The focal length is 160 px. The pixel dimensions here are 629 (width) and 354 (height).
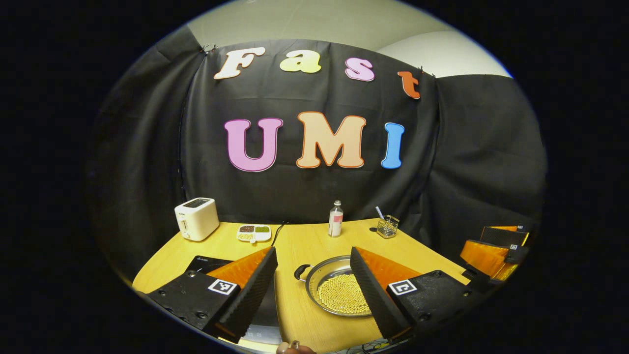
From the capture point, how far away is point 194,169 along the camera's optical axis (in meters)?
0.686

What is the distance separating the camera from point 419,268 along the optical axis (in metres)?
0.394

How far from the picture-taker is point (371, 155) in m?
0.782

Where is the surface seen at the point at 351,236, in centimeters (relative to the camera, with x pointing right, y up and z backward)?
(17.2, -29.7, -68.7)

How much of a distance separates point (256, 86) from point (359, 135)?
2.046ft

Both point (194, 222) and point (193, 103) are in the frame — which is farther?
point (193, 103)

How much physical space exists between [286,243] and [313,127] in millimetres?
611

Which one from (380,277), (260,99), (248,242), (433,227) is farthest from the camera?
(433,227)

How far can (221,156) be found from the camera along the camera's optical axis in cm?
70.3

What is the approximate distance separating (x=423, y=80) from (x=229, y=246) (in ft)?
5.211

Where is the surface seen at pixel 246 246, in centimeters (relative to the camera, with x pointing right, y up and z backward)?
(-27.6, -30.3, -54.5)

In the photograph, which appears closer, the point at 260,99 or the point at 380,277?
the point at 380,277

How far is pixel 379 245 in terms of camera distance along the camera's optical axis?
598 mm

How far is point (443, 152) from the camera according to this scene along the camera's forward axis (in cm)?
70.1

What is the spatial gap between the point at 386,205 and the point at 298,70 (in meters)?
1.007

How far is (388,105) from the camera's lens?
73.4 centimetres

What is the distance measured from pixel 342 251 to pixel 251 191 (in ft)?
1.797

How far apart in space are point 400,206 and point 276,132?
86.6 centimetres

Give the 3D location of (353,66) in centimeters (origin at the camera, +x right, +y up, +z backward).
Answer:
(22.3, 76.3, -66.9)

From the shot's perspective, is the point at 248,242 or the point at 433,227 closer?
the point at 248,242

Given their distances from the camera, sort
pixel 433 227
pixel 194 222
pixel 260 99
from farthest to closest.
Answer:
pixel 433 227
pixel 260 99
pixel 194 222

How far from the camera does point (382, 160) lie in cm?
79.4

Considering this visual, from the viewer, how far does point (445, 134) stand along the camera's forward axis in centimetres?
66.6
